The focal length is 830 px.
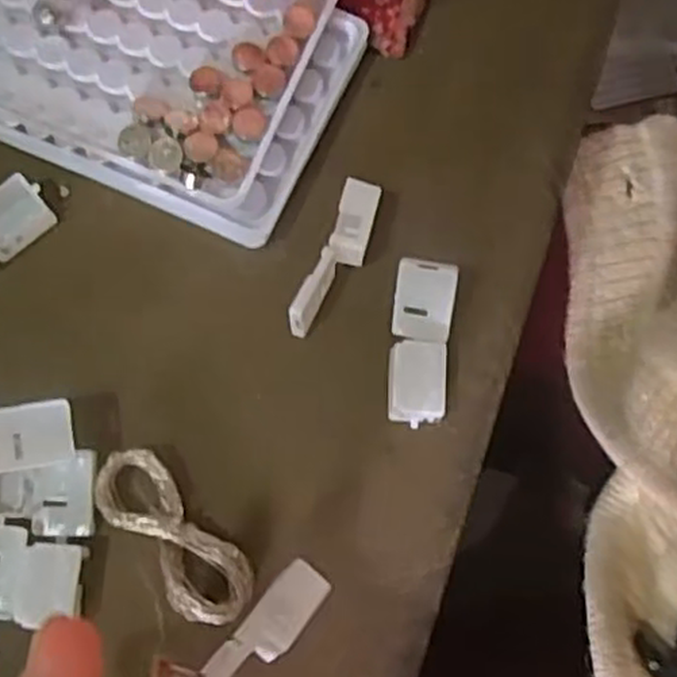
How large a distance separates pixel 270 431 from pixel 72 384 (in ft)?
0.23

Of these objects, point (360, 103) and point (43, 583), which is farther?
point (360, 103)

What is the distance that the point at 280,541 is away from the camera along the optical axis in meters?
0.26

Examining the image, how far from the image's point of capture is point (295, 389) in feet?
0.91

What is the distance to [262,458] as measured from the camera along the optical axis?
0.889ft

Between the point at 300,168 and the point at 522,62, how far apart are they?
3.74 inches

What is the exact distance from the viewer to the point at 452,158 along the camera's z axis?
0.30m

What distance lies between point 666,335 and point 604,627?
111 mm

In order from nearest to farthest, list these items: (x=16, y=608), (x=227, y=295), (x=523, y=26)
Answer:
(x=16, y=608) → (x=227, y=295) → (x=523, y=26)

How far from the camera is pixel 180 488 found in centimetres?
26.6

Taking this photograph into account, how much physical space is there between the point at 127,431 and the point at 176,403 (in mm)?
18

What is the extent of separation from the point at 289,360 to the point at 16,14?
0.15m

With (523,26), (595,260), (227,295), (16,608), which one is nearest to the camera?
(16,608)

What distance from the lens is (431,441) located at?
27.4 centimetres

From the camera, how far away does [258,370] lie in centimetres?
27.9

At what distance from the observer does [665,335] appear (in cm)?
31.9

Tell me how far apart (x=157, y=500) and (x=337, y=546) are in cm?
5.9

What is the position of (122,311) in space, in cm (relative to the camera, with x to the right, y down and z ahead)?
(-7.4, -0.9, 28.3)

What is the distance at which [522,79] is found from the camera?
314 mm

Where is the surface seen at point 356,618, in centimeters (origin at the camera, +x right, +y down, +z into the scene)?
(0.5, 8.8, 25.8)

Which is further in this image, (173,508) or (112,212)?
(112,212)

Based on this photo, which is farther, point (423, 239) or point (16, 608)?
point (423, 239)

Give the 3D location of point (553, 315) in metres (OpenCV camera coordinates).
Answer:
(0.092, -0.010, 0.359)
